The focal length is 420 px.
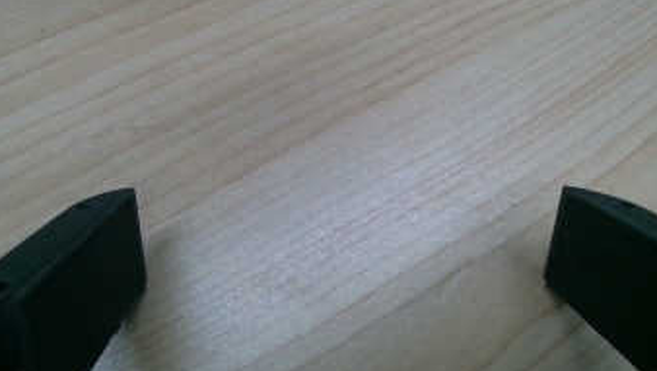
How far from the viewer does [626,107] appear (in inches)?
5.67

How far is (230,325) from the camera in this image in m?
0.106

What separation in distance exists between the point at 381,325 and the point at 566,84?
10.4 centimetres

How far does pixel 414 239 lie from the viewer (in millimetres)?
119

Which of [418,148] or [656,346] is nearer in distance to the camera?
[656,346]

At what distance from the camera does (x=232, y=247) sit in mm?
115

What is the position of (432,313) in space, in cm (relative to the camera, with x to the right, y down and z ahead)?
(2.6, 3.3, 11.0)

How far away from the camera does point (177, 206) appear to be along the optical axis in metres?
0.120

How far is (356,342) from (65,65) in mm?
134

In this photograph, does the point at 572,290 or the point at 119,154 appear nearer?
the point at 572,290

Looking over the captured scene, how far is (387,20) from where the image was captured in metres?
0.158

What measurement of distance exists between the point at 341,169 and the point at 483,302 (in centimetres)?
5.3

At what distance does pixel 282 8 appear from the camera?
0.518 feet

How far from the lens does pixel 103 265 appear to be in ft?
0.238

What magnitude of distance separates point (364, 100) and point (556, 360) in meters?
0.090

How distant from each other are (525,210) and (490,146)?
2.2cm

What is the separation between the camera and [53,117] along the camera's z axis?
132mm

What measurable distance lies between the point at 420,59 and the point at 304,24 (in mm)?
44

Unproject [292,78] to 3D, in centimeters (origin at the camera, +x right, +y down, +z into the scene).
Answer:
(-1.2, -3.6, 14.3)

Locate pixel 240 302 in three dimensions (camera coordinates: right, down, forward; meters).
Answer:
(-0.023, 0.030, 0.109)
